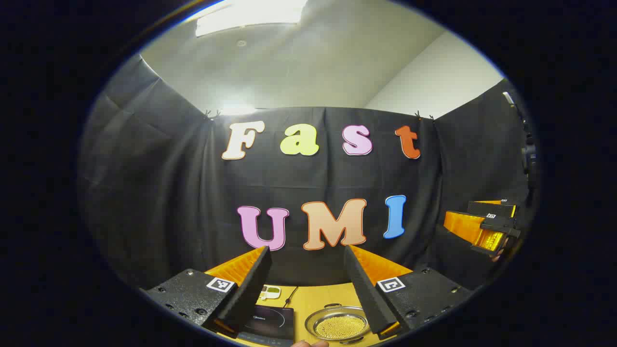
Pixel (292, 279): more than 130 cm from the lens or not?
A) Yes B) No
B

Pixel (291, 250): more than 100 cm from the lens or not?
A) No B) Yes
A

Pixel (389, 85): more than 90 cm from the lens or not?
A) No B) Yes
B

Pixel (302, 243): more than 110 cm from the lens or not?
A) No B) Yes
A

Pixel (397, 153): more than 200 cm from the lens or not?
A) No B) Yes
A

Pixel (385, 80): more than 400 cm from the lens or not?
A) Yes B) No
B

